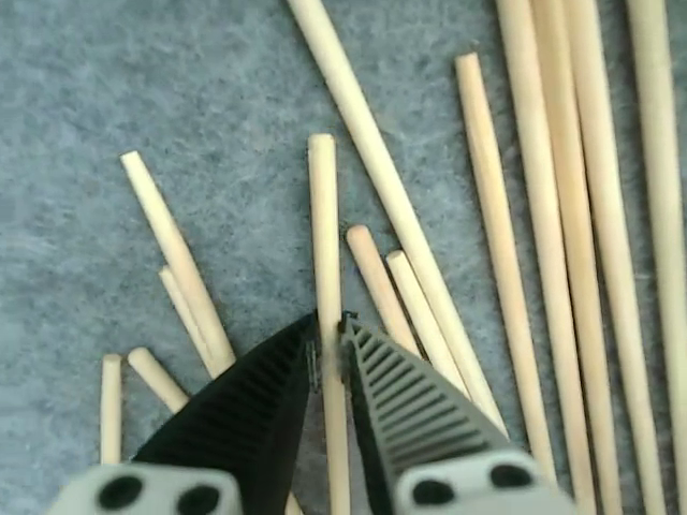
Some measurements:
1. How far into the scene is the spot at <6, 65>, counting from the camera?
Approx. 100 millimeters.
2. How far away from the viewer does the spot at <368, 297> sit?
Approx. 123 millimeters.
3. Which one is less deep in the scene, the spot at <44, 180> or the spot at <9, 482>?
The spot at <44, 180>.
4. Distance between the spot at <329, 212> and the spot at <175, 453> please
Approx. 57 millimeters.
5. Who is nearer to the camera, the spot at <175, 453> or the spot at <117, 399>?
The spot at <175, 453>.
6. Tell me the distance from the viewpoint to the spot at <329, 212>.
Approx. 109 millimeters.
